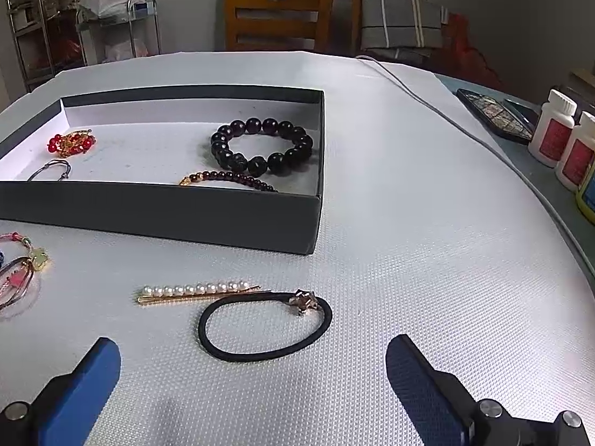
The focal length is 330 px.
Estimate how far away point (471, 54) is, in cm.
79.5
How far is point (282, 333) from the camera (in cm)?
15.3
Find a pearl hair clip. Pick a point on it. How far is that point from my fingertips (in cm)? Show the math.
Where the fingertips would meet: pixel (252, 341), depth ≈ 12.9 cm
Pearl hair clip: pixel (153, 294), depth ≈ 16.7 cm
Forward = object depth - fingertip depth = 16.7 - 12.9 = 3.8 cm
Right of the fingertips ≈ -5.2 cm
Down from the fingertips ≈ -1.3 cm
Straight-line distance = √(forward² + right² + down²) = √(3.8² + (-5.2)² + (-1.3)²) = 6.6 cm
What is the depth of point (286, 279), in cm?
17.6
